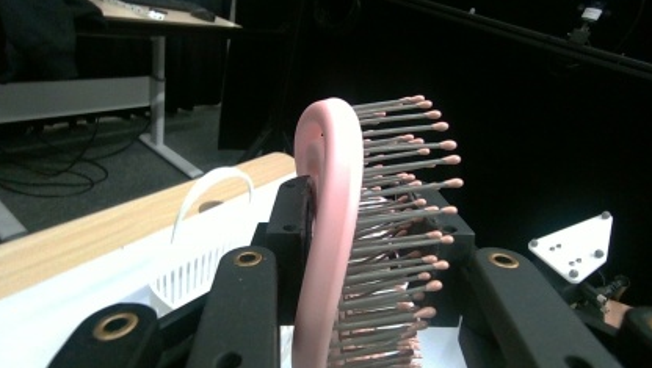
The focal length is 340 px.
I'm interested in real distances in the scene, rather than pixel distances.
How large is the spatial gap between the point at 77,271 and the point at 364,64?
1.313 m

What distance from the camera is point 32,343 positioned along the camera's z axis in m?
0.283

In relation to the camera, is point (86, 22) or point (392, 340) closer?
point (392, 340)

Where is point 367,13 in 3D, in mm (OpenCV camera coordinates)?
(168, -690, 1369)

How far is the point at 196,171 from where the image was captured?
5.510 feet

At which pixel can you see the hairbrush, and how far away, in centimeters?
[329,230], 6.7 centimeters

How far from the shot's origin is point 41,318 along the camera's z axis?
0.301 m

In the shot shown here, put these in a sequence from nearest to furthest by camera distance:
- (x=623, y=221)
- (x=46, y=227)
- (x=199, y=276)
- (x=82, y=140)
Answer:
(x=199, y=276) < (x=623, y=221) < (x=46, y=227) < (x=82, y=140)

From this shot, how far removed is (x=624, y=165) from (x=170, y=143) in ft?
6.499

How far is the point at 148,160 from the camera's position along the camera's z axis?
1701 mm

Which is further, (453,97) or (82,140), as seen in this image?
(82,140)

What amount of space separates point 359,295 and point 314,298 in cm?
2.2

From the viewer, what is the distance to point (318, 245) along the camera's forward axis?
67 mm

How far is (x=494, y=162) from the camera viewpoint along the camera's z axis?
4.090 ft

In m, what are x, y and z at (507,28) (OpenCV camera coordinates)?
(0.580, -0.497, 1.083)

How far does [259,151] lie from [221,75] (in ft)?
3.278

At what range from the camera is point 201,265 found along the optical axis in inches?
12.65

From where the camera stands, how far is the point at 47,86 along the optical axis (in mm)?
1350
